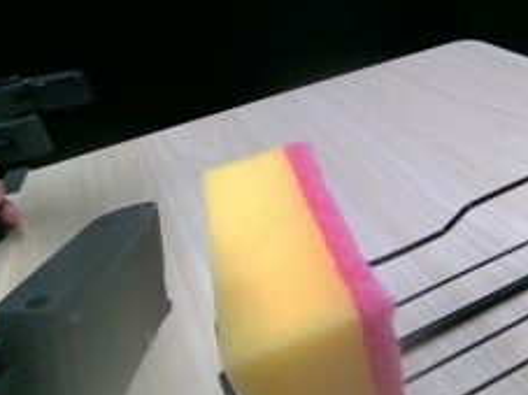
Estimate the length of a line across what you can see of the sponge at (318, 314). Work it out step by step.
Actual size ~ 3.2 cm
Endpoints: (218, 327), (391, 305)
Size in pixels = sqrt((391 - 218)**2 + (327 - 305)**2) = 174 px
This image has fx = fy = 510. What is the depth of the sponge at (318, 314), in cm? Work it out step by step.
Distance = focal length * actual size / size in pixels = 510 * 3.2 / 174 = 9.4 cm
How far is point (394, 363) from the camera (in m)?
0.094
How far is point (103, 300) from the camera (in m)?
0.073
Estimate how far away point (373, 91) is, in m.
0.513
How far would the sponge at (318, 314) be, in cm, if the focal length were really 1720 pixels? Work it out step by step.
Distance = focal length * actual size / size in pixels = 1720 * 3.2 / 174 = 31.6 cm
